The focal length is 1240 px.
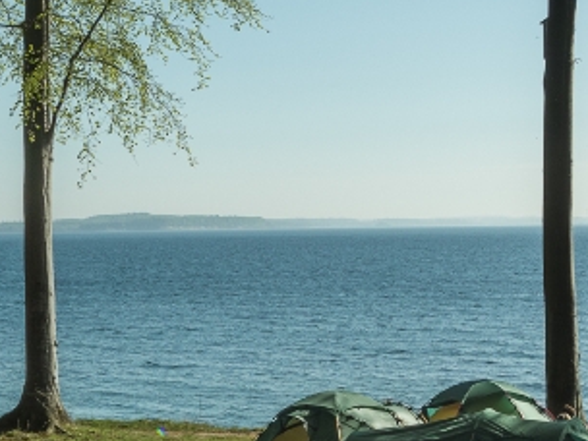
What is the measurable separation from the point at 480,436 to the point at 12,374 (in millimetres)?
36331

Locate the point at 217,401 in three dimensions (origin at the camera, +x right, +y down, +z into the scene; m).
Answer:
(-2.36, 5.63, 39.07)

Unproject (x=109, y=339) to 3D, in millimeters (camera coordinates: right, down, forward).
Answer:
(-8588, 5563, 59127)

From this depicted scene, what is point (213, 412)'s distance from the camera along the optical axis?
36.5 m

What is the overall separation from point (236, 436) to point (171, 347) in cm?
3181

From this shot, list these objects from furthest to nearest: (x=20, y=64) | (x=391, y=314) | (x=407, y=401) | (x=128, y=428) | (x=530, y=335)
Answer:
(x=391, y=314)
(x=530, y=335)
(x=407, y=401)
(x=128, y=428)
(x=20, y=64)

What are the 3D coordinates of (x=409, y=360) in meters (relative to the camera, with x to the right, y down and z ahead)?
(4.61, 5.63, 49.69)

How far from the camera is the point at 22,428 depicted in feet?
67.2

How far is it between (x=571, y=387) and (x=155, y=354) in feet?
121

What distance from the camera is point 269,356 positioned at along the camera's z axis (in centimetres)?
5109

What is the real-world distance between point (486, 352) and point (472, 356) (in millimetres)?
1461

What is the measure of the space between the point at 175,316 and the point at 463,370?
28.9 metres

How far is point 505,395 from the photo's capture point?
740 inches

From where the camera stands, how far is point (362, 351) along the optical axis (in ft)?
174

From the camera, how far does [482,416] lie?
42.1ft

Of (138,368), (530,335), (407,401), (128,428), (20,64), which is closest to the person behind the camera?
(20,64)

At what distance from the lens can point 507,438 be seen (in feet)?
41.3

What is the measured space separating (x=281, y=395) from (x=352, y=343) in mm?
15996

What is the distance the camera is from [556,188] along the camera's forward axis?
16.9m

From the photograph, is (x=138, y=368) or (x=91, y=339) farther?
(x=91, y=339)

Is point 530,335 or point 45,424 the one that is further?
point 530,335

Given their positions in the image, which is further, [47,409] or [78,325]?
[78,325]

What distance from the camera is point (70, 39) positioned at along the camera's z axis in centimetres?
1994
